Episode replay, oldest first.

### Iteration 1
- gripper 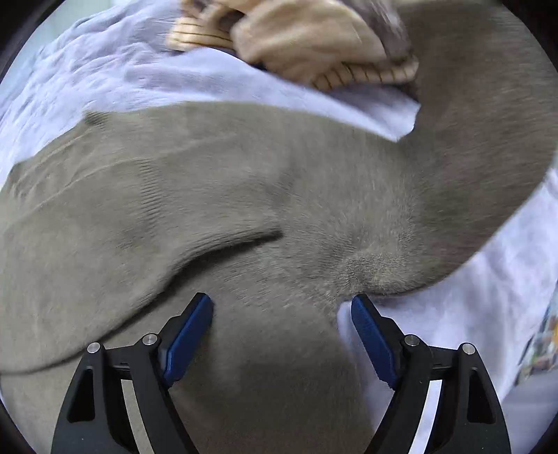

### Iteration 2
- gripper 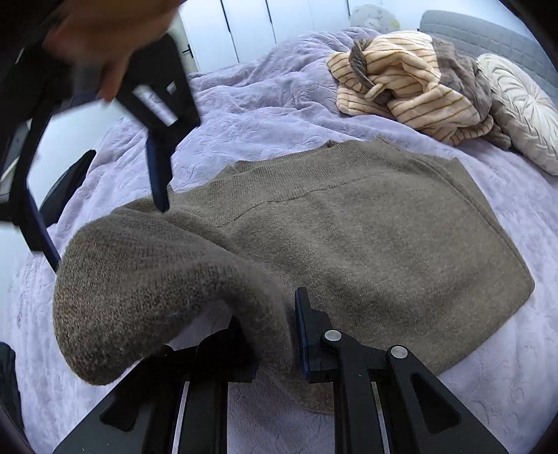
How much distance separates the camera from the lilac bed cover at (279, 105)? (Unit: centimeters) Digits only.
45.4
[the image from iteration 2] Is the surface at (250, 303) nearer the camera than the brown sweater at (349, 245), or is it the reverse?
surface at (250, 303)
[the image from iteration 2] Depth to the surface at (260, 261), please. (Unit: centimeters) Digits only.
18.3
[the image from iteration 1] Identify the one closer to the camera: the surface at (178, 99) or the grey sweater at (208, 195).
grey sweater at (208, 195)
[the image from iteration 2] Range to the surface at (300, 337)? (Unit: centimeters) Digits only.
8.6
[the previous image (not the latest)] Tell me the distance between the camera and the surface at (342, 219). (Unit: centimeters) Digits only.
13.7
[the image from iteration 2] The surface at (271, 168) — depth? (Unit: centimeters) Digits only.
27.3
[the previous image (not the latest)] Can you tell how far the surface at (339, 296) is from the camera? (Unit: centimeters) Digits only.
12.3
